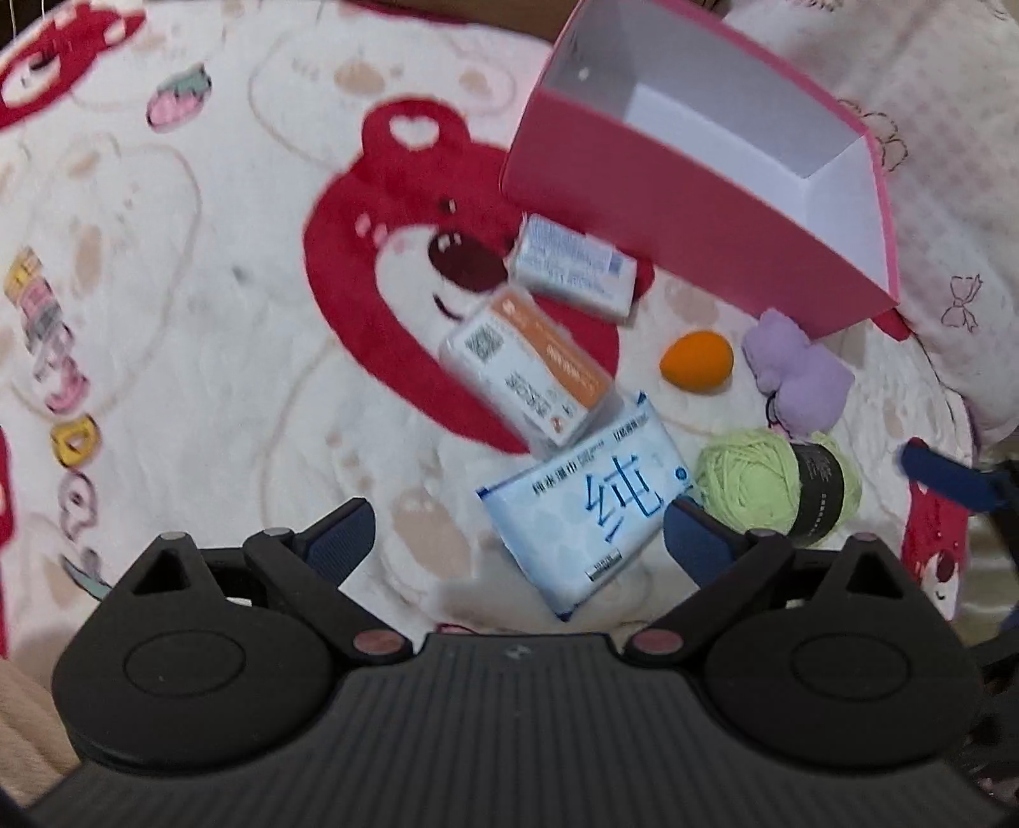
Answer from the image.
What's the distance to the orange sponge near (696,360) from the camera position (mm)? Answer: 286 millimeters.
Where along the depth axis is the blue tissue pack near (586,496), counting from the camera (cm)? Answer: 24.7 centimeters.
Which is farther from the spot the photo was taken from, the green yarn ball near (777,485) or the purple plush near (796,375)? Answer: The purple plush.
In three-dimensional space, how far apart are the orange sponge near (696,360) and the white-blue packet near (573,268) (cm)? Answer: 9.6 centimeters.
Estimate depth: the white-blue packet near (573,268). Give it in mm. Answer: 283 millimeters.
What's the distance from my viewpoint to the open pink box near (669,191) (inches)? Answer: 9.8 inches.
